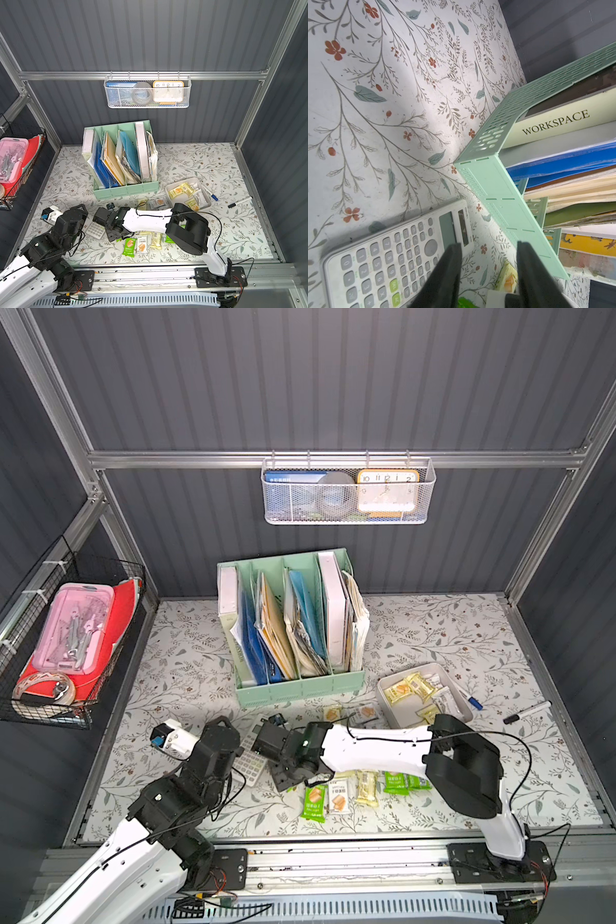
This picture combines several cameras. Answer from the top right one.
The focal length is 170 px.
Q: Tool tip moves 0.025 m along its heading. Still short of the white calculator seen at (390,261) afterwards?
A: yep
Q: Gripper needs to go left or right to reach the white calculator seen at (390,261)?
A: left
